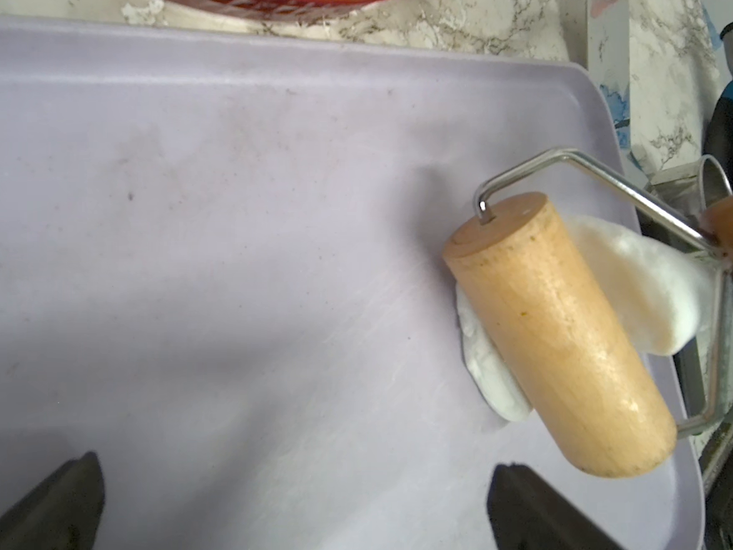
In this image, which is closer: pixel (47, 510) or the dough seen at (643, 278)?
pixel (47, 510)

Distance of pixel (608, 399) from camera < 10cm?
nope

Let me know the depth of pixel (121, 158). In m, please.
0.102

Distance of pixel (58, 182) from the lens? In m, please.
0.091

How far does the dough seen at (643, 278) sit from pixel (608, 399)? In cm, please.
4.1

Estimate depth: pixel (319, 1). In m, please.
0.125

